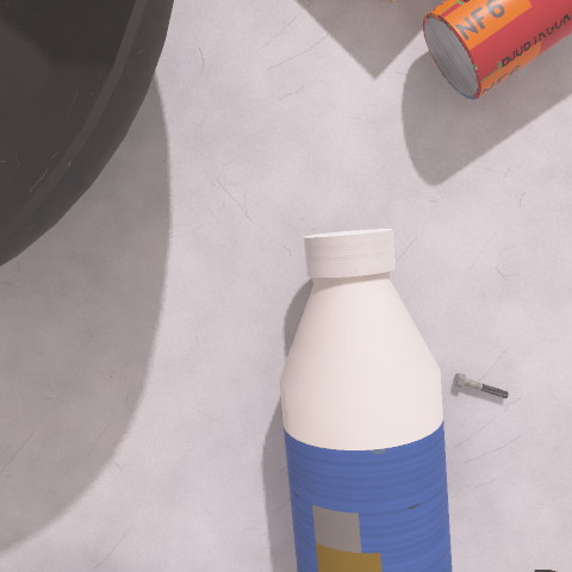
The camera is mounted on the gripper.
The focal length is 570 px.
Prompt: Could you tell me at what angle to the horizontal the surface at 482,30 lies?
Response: 1 degree

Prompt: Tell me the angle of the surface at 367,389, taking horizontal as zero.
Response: 25 degrees

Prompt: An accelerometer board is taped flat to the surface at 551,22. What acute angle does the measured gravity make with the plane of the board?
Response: 53 degrees

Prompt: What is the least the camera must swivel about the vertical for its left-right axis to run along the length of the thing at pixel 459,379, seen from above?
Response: 18 degrees

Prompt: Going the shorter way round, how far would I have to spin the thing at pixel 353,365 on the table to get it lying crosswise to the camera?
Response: 85 degrees

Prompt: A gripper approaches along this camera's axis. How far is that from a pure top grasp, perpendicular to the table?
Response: 8 degrees

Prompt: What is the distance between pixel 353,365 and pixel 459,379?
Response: 67 mm

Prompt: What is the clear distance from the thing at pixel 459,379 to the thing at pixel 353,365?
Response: 18 mm

